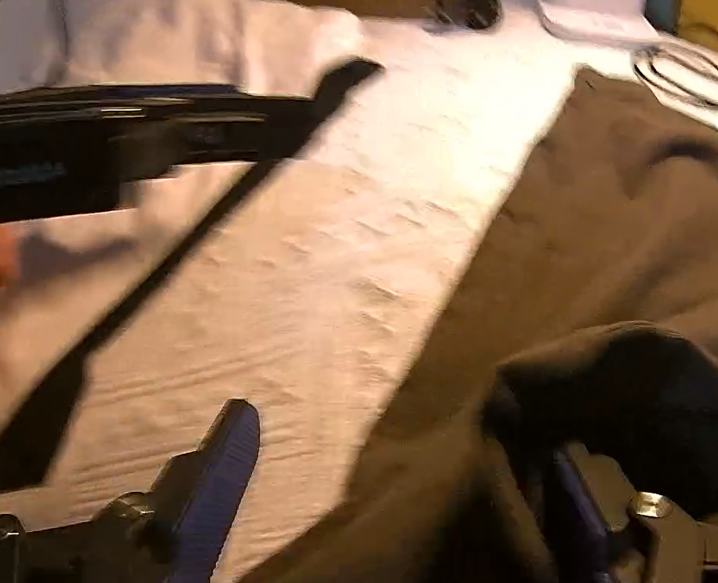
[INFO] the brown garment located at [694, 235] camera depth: 17.3 centimetres
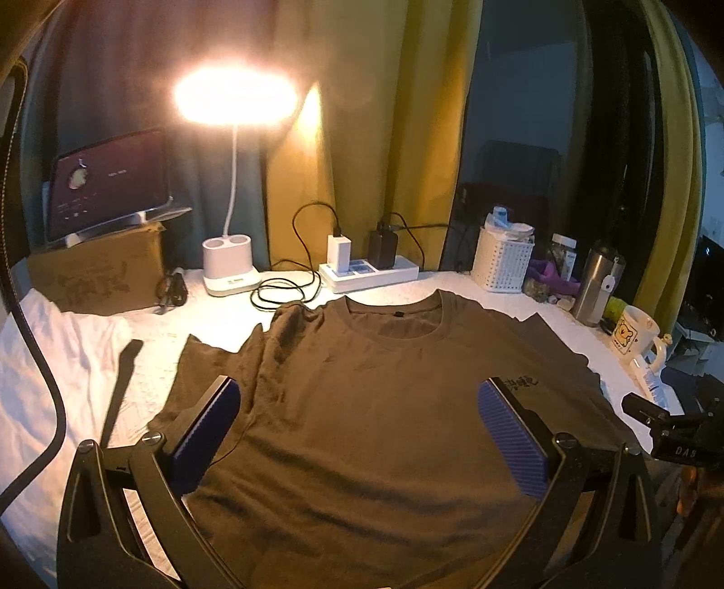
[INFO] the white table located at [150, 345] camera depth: 29.1 centimetres
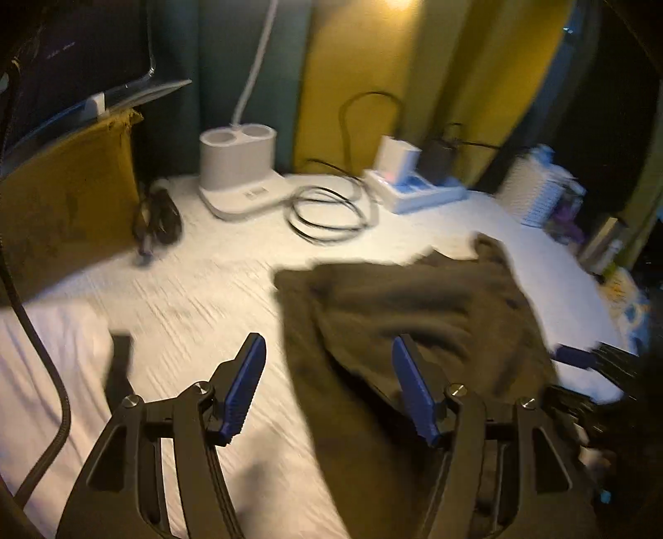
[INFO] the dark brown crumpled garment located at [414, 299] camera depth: 20.1 centimetres
